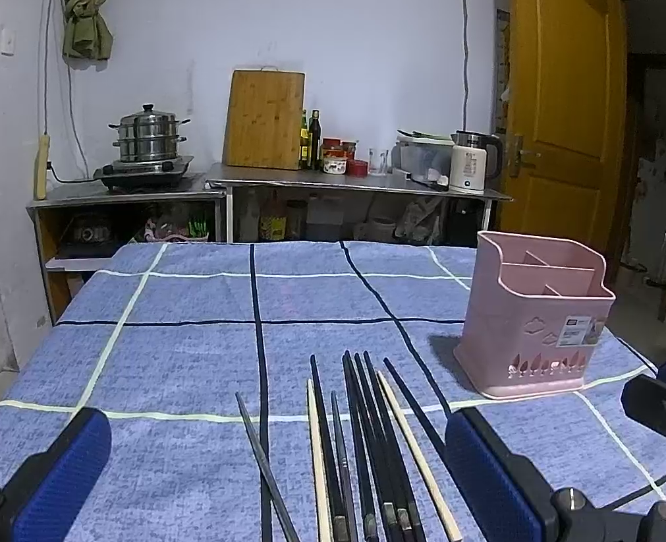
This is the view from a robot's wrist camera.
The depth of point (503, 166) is 5 feet.
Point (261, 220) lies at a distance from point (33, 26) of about 4 feet.
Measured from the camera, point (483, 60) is 6 feet away.
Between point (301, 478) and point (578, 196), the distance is 7 feet.
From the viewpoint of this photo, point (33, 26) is 3 feet away.
